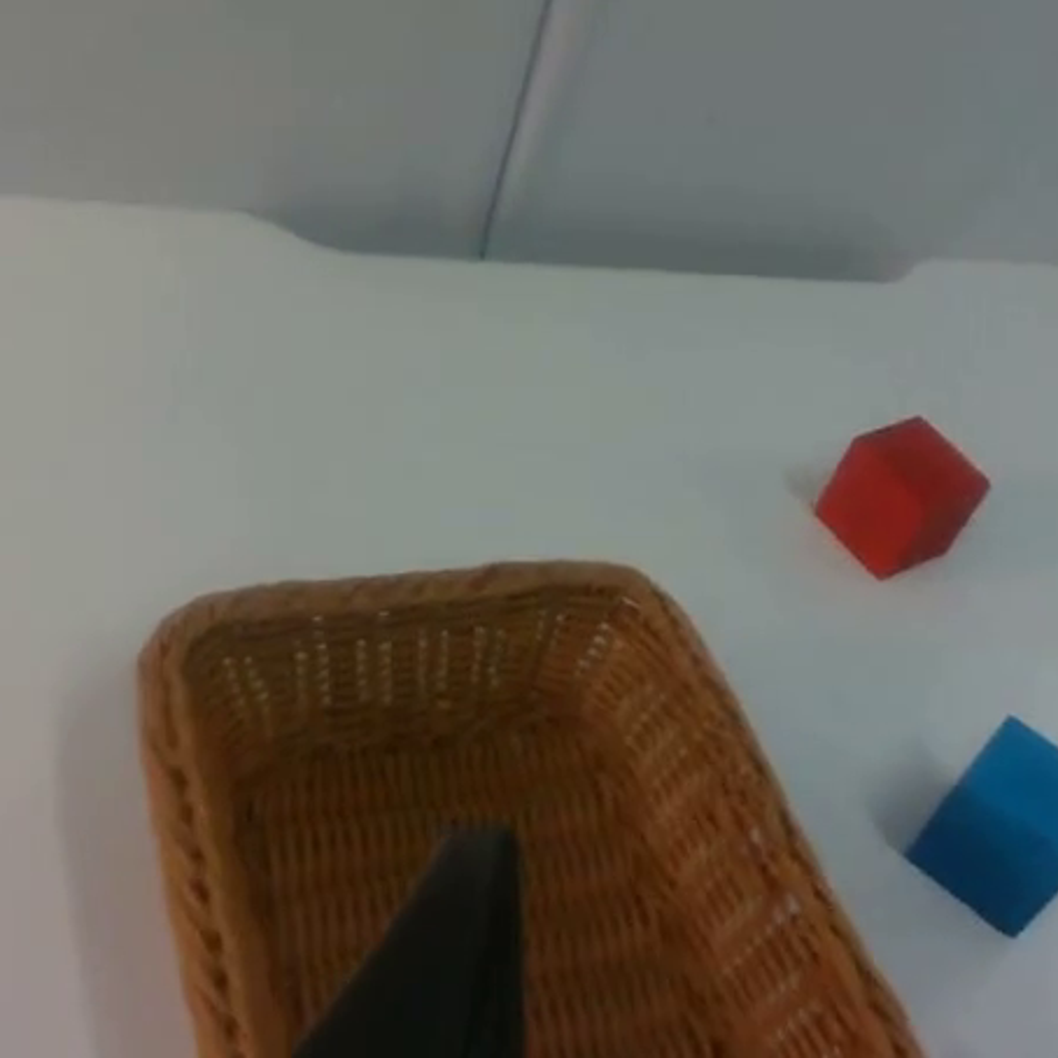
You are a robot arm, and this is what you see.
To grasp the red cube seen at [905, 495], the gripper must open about 6.7 centimetres.
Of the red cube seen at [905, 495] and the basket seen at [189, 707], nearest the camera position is the basket.
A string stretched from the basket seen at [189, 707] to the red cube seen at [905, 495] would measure 34.3 centimetres.
